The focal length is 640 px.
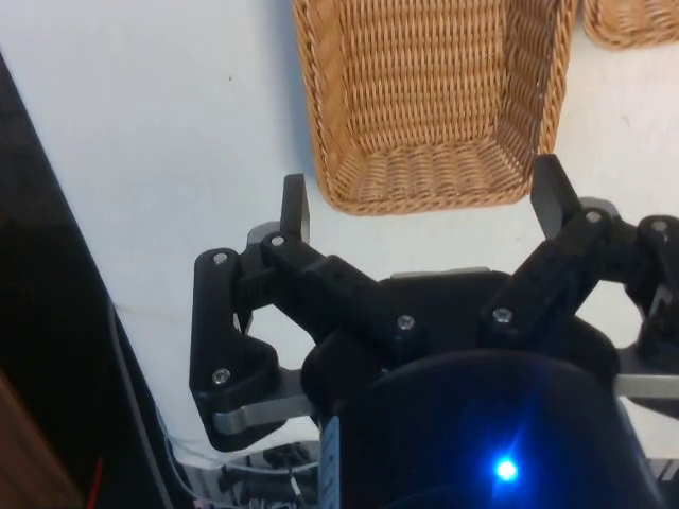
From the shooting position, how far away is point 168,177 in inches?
24.55

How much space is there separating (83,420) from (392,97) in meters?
1.014

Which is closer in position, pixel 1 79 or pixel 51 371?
pixel 1 79

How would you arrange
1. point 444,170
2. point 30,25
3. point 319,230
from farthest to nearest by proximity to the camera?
point 319,230 > point 444,170 > point 30,25

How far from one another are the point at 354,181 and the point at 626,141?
0.861 ft

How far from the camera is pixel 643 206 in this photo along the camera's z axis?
67.6 centimetres

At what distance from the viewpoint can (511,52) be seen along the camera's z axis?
528mm

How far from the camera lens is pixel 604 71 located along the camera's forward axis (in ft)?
1.854

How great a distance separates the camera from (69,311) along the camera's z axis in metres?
1.588

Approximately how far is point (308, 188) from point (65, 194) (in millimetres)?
238

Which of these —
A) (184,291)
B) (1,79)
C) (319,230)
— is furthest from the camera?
(1,79)

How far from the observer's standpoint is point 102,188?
0.630 m

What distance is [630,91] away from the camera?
1.902ft

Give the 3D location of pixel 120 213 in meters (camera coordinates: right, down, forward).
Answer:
(-0.223, -0.053, 0.653)

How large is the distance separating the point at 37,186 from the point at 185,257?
1.076m

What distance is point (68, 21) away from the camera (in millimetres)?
516

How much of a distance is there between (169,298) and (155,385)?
175 mm

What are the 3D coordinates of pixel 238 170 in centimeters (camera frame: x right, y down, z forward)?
(-9.9, -9.2, 62.1)

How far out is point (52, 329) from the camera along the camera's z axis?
1.557 m

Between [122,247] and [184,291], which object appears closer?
[122,247]

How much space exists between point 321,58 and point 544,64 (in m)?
0.170

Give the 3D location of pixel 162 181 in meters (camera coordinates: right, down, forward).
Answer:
(-0.173, -0.082, 0.627)

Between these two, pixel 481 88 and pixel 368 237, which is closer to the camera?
pixel 481 88
